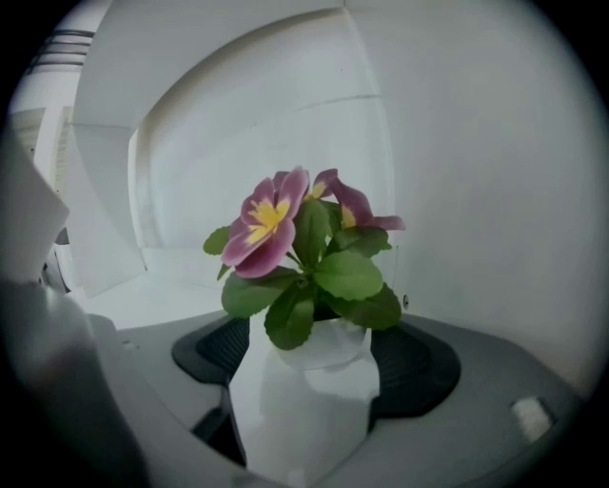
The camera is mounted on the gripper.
### What depth does the camera see the spot at (400, 136) at? Answer in a sentence.
The camera is 115 millimetres from the spot at (400, 136).

### From the camera, how far is the spot at (283, 308)? Answer in a sentence.
I'd say 64 millimetres.

### Less than 400 millimetres from the camera: is that where the spot at (304, 166) is? Return a boolean.
True

### is the spot at (224, 213) nearer to camera compared to the spot at (408, 132)
Return a boolean.
False

### Does the gap between the lens and the spot at (406, 203) exceed 60 millimetres? Return a boolean.
True

### depth of the spot at (430, 195)
Tell me briefly.
Approximately 102 millimetres.

### Distance, the spot at (400, 136) to the spot at (283, 308)? Tell me briefly.
approx 185 millimetres

### How far apart are the spot at (304, 166) and the spot at (406, 203) in real space, point to point? Answer in a sentence.
I'd say 134 millimetres.

